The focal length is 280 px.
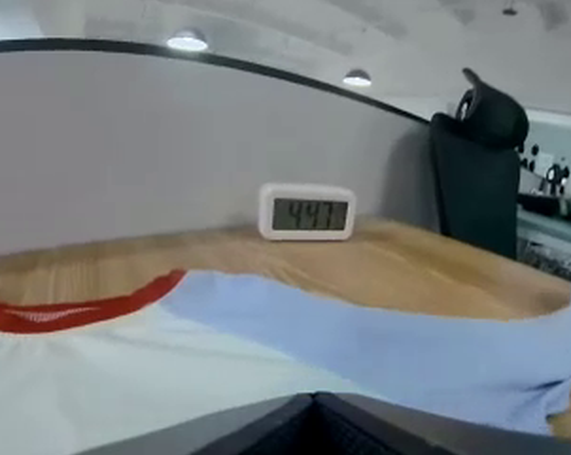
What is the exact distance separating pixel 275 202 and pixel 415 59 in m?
6.21

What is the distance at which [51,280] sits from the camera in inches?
9.29

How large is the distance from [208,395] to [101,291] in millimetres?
162

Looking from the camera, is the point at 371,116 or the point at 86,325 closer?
the point at 86,325

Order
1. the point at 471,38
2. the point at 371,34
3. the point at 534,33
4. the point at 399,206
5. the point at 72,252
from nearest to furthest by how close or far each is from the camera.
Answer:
1. the point at 72,252
2. the point at 399,206
3. the point at 534,33
4. the point at 471,38
5. the point at 371,34

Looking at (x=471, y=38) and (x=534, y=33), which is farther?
(x=471, y=38)

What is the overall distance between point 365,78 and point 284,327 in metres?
5.48

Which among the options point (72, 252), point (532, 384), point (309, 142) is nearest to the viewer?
point (532, 384)

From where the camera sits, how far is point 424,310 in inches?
9.27

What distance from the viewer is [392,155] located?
0.63 m

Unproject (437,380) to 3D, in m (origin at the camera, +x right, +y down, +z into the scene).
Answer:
(0.090, 0.091, 0.142)

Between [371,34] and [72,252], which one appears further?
[371,34]

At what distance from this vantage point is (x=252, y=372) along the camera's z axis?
145mm

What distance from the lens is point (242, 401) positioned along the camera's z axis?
4.98 inches

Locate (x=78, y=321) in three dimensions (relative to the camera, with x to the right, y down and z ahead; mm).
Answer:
(-149, 64, 175)

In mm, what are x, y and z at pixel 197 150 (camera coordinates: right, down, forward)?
(-122, -109, 390)

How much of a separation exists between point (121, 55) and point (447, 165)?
0.62m

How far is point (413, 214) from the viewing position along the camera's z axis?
2.433 feet

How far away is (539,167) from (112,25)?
28.247 feet

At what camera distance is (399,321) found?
198 millimetres

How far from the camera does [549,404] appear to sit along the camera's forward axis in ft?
0.39

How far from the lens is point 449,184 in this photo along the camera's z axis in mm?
581

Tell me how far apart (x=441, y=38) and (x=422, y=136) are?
5.62 metres
